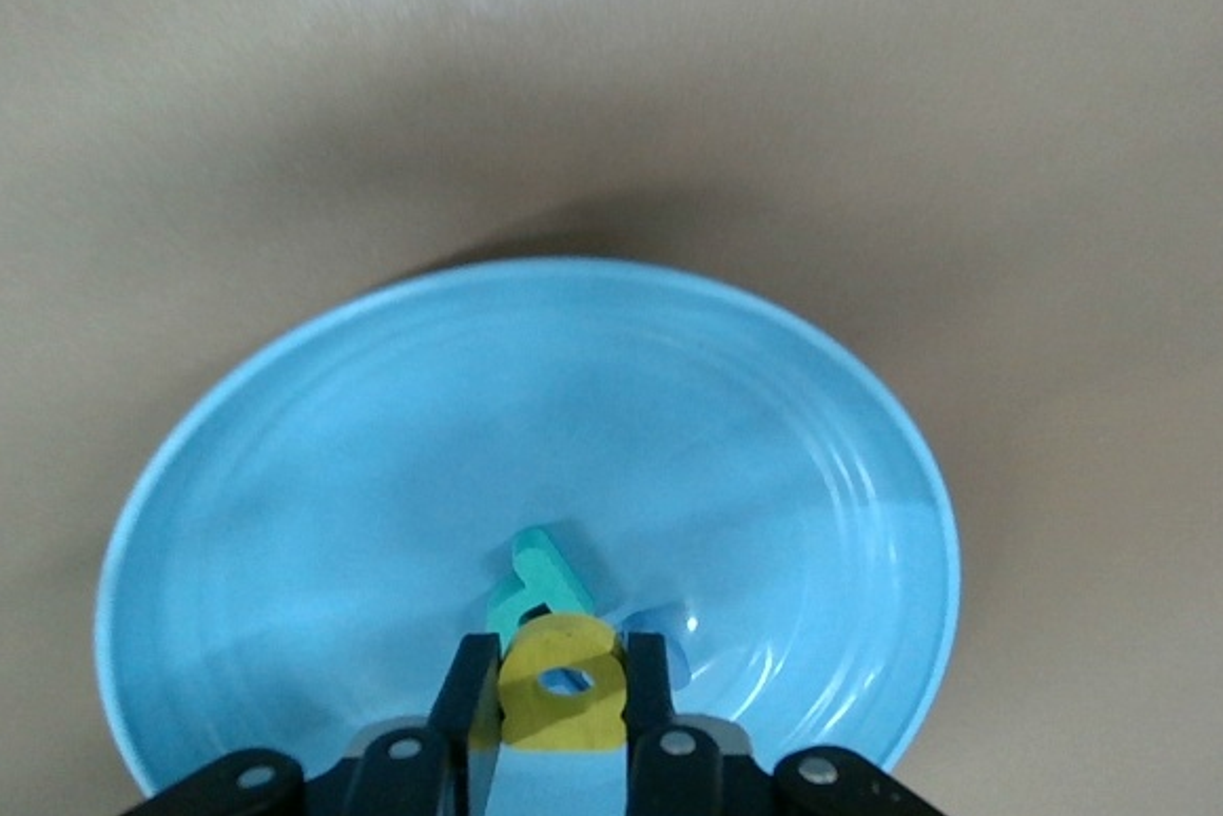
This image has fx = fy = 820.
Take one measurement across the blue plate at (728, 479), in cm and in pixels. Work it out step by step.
Physical size ≈ 17.8 cm
Edge pixels: (114, 533), (946, 505)
Apparent size = sqrt((946 - 114)^2 + (533 - 505)^2) = 832 px
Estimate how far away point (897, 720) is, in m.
0.21
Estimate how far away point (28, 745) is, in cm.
20.7
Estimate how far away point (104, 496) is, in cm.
18.7
